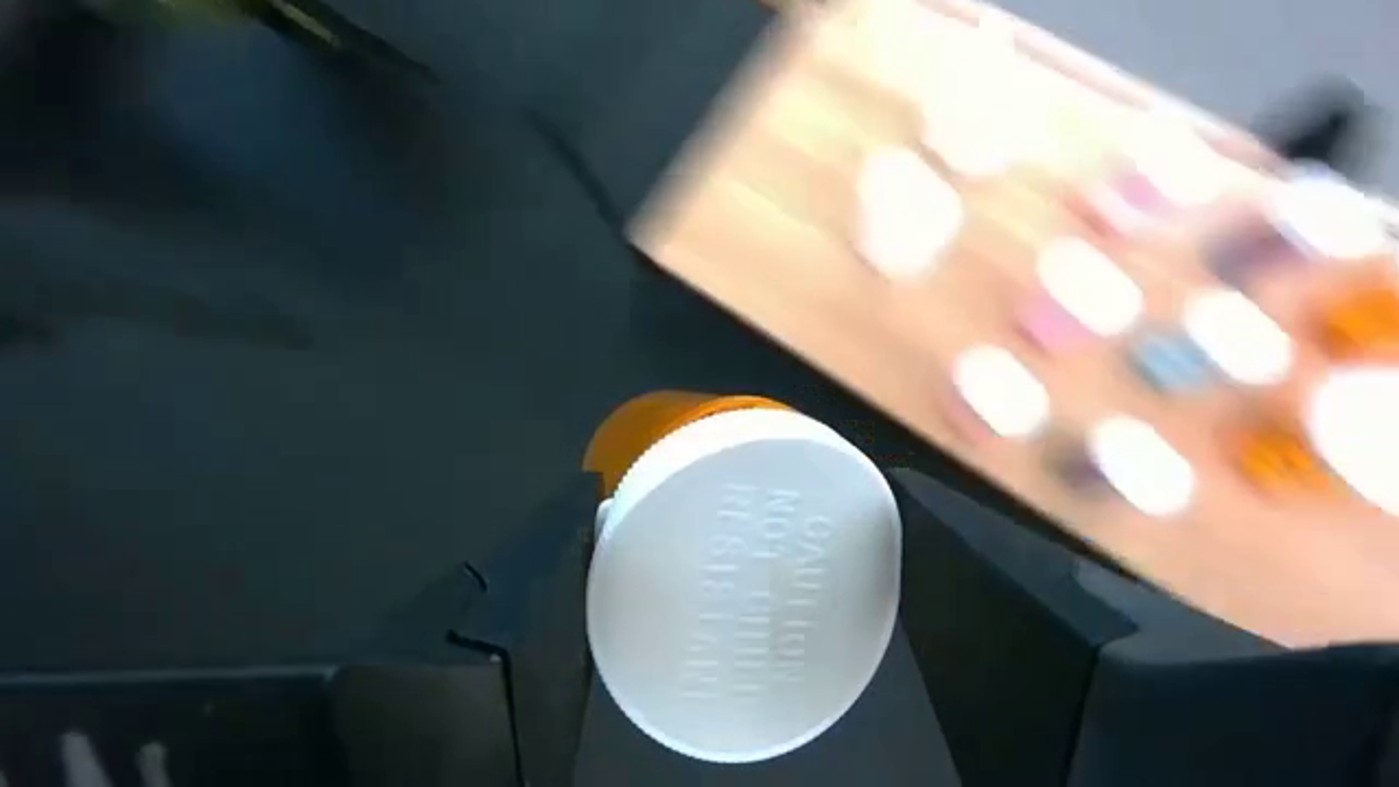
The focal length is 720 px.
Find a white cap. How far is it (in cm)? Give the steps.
Pixel: (1139, 462)
Edges: (1096, 424), (1186, 507)
Size in pixels = √((1186 - 1096)² + (507 - 424)²) = 122 px
Physical size ≈ 5.3 cm
Depth = focal length · physical size / size in pixels = 720 · 5.3 / 122 = 31.3 cm
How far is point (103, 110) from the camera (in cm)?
50.5
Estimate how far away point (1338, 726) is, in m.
0.039
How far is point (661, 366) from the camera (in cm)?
41.4
